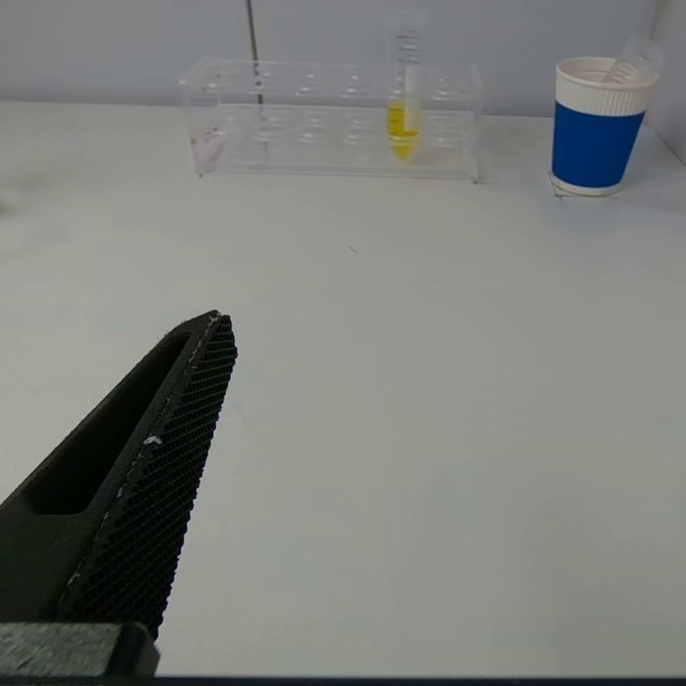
I'm curious how wide the blue paper cup is. Report lengths in inches. Answer: ~2.5 inches
Give the true size of the blue paper cup along its longest axis. Report lengths in inches. Answer: ~4.3 inches
